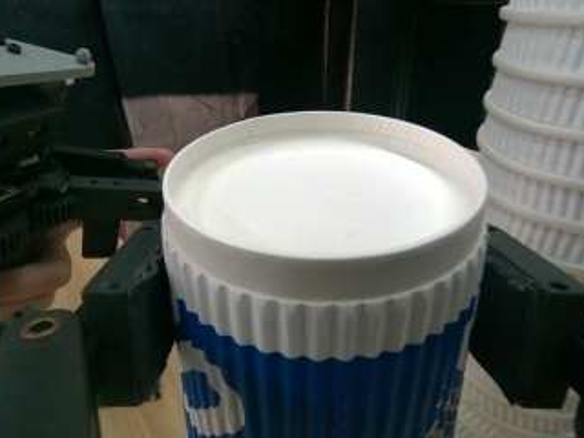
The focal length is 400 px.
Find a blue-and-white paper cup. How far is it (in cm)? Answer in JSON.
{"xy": [325, 225], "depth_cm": 6.8}
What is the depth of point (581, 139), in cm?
11.5
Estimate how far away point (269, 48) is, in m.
1.29
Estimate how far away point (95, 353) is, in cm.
6.9
